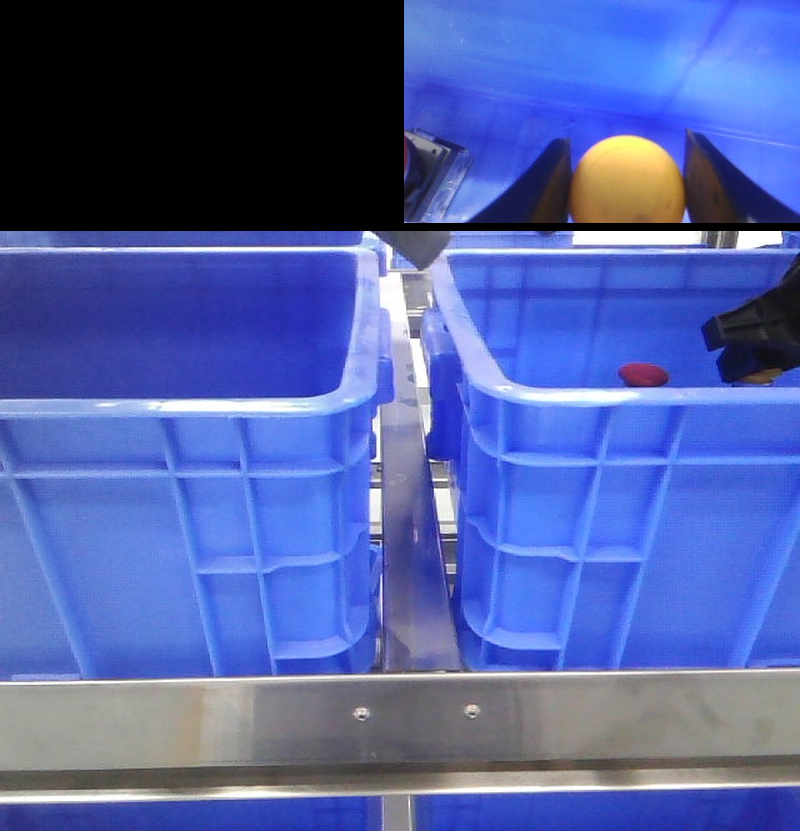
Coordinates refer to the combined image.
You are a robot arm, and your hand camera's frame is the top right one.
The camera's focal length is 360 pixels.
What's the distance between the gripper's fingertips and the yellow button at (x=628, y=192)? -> 1.5 cm
